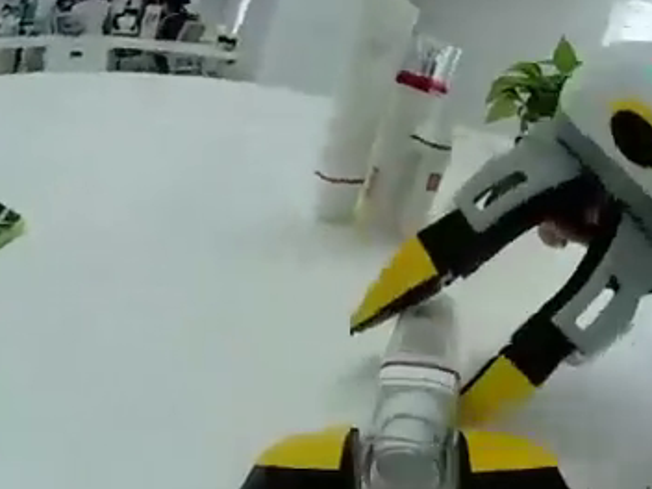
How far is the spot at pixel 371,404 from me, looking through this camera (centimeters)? Its depth is about 15.8 centimeters.
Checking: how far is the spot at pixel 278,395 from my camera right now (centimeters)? It's 15.3 centimeters away.
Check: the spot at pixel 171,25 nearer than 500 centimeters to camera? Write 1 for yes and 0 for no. 1
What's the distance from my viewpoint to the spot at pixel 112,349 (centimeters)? The camera is 14.7 centimeters from the spot at pixel 112,349.
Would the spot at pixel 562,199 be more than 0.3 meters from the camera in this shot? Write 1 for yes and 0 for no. 0
